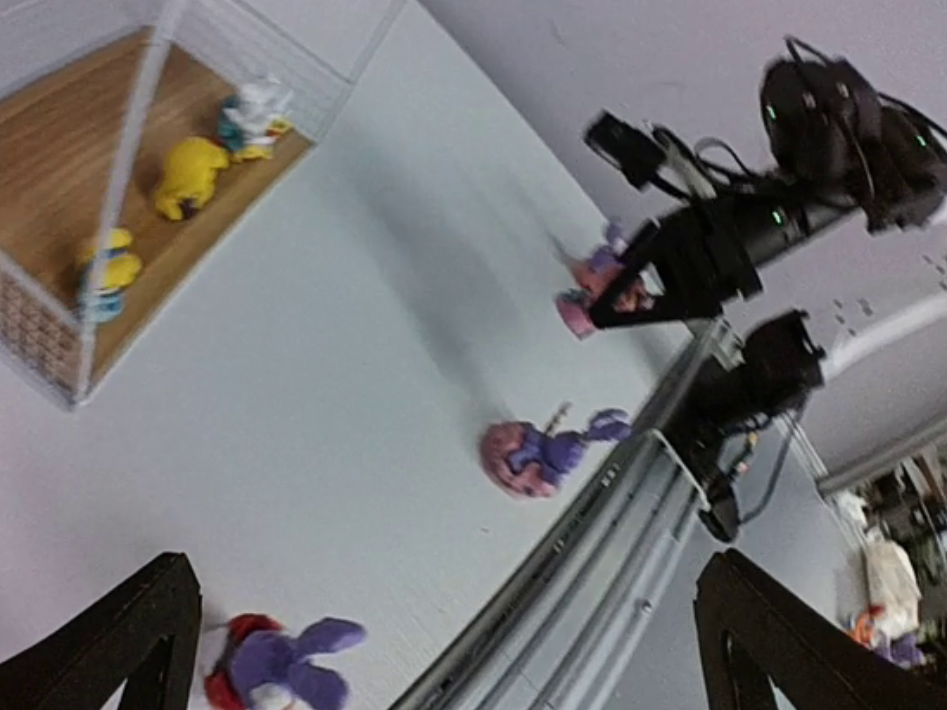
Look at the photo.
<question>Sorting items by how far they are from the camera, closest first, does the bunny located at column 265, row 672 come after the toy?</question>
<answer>no</answer>
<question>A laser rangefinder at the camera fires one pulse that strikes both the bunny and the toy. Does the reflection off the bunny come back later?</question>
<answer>no</answer>
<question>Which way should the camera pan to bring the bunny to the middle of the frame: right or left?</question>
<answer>left</answer>
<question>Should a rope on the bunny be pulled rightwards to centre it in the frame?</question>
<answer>yes</answer>
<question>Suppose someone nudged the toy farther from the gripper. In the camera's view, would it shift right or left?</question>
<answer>right</answer>
